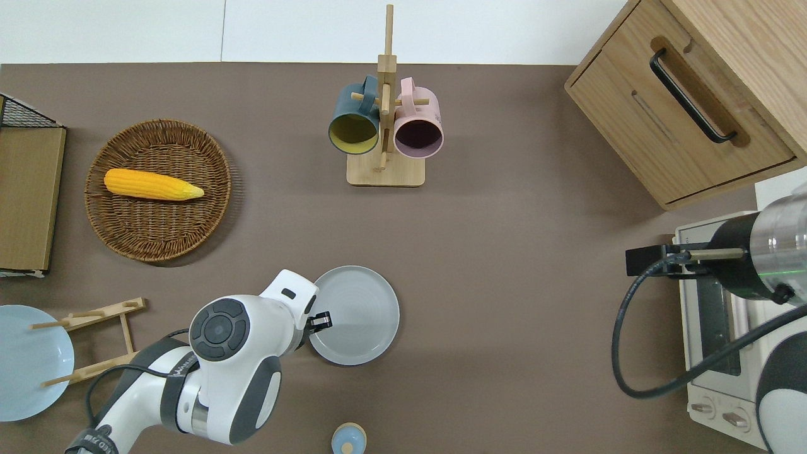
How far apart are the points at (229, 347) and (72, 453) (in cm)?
17.6
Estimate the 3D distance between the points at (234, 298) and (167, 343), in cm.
12.4
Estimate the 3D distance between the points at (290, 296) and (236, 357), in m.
0.161
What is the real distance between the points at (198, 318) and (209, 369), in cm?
5.8
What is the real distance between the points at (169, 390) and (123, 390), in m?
0.052
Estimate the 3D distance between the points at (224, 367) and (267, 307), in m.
0.086
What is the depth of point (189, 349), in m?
0.557
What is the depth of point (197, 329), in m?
0.492
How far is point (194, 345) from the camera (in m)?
0.487
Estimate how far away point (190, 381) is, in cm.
51.4
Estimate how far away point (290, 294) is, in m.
0.640
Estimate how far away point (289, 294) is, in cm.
64.0
